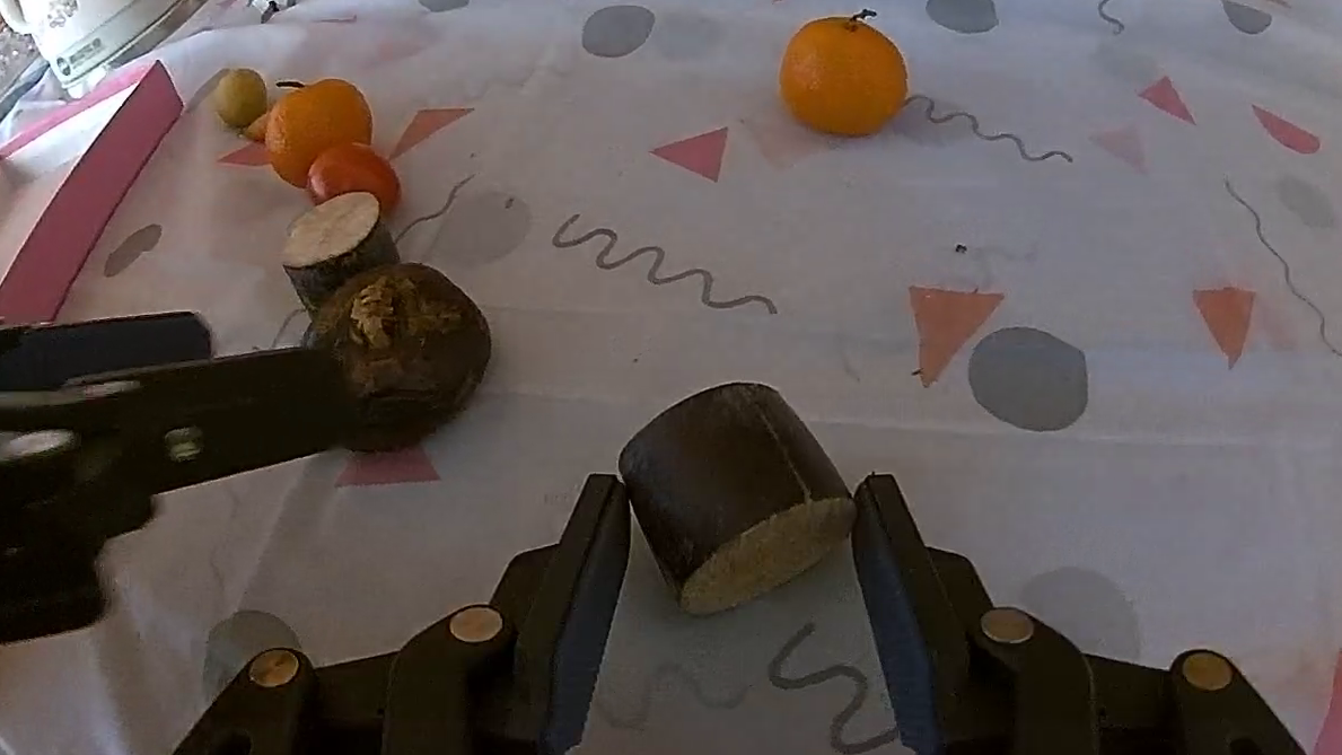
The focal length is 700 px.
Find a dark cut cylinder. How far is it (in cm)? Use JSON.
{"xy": [738, 499], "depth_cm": 10.2}
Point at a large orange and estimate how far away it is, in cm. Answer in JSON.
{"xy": [839, 71], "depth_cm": 20.0}
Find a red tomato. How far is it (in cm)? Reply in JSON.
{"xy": [343, 168], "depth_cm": 18.0}
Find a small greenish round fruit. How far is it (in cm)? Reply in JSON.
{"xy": [243, 87], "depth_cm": 23.1}
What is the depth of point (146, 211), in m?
0.206
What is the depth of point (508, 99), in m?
0.236
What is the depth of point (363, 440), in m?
0.136
